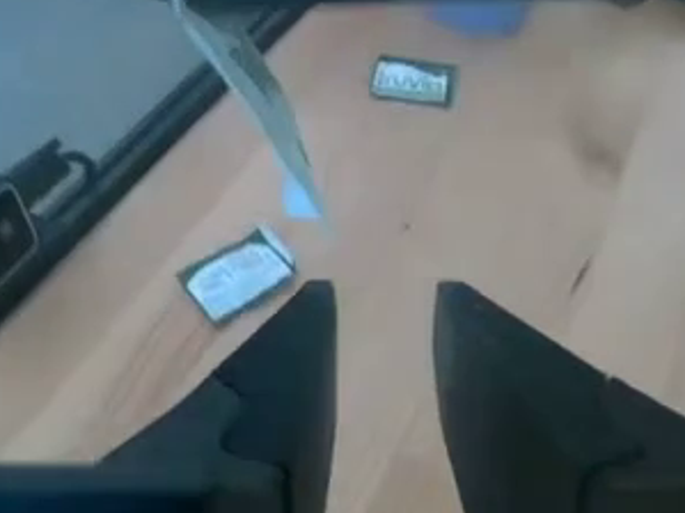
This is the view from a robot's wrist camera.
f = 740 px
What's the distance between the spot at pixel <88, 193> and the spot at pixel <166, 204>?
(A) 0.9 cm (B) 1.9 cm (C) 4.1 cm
C
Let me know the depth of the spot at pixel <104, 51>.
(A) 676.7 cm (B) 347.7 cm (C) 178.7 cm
C
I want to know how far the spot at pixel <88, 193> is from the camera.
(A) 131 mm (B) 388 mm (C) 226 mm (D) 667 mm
B
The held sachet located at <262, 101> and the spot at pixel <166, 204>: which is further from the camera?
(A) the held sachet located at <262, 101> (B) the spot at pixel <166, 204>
B
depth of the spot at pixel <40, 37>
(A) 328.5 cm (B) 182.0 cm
B
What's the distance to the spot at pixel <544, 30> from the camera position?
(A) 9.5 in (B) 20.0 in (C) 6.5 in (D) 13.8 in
B
